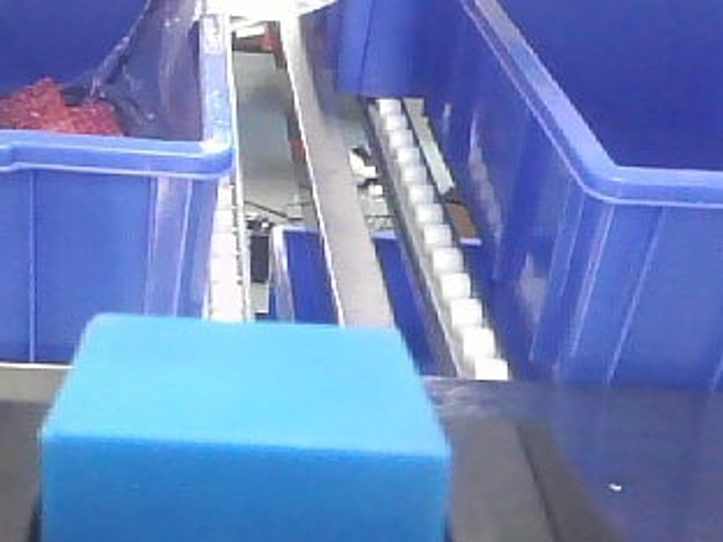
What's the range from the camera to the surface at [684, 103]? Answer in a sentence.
The distance between the lens and the surface at [684, 103] is 111.6 centimeters.
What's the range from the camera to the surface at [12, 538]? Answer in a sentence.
The distance between the lens and the surface at [12, 538] is 9.0 centimeters.
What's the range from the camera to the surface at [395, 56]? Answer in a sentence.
The distance between the lens and the surface at [395, 56] is 109.7 centimeters.
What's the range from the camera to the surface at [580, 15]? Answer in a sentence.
The distance between the lens and the surface at [580, 15] is 105.9 centimeters.
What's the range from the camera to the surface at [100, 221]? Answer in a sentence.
The distance between the lens and the surface at [100, 221] is 61.7 centimeters.
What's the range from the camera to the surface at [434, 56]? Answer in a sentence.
The distance between the lens and the surface at [434, 56] is 108.1 centimeters.
